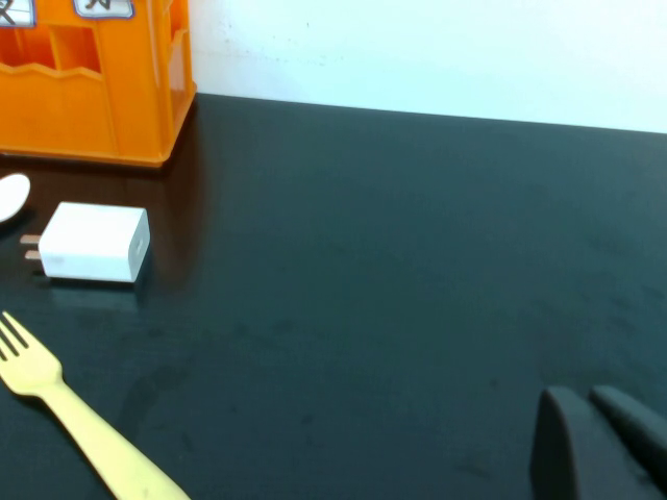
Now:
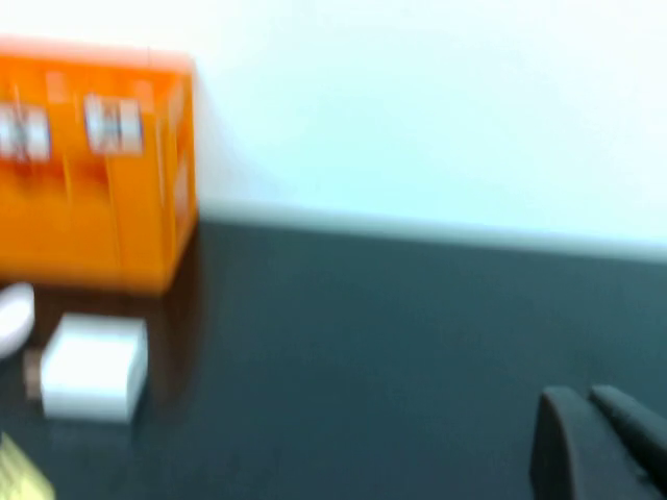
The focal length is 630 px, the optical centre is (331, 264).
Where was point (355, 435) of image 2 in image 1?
[363, 312]
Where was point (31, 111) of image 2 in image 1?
out of view
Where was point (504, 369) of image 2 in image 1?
[516, 247]
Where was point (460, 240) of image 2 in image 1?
[474, 115]
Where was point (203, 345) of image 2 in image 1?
[206, 223]
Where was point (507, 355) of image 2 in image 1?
[519, 233]
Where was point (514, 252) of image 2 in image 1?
[531, 128]
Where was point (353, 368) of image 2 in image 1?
[361, 246]
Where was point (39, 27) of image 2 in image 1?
out of view
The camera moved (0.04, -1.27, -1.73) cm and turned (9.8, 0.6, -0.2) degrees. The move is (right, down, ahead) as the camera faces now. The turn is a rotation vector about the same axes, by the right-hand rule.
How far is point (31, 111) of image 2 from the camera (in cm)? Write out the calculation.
Same point in image 1: out of view, so can't triangulate
Depth ≈ 45.1 cm
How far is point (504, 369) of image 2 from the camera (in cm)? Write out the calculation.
Same point in image 1: (516, 247)
Lens distortion: small
Corrected for the turn = (516, 247) rotated by (-9.8, -0.6, 0.2) degrees = (511, 356)
Parallax in y = 356 − 369 = -13 px
Pixels from centre = 356 − 264 = 92 px
Depth = (focal length × move down − pixels from centre × move ahead) ÷ parallax = (630 × (-1.27) − 92 × (-1.73)) ÷ (-13) = (-800.1 − (-159.16)) ÷ (-13) = -640.94 ÷ (-13) = 49.3 cm
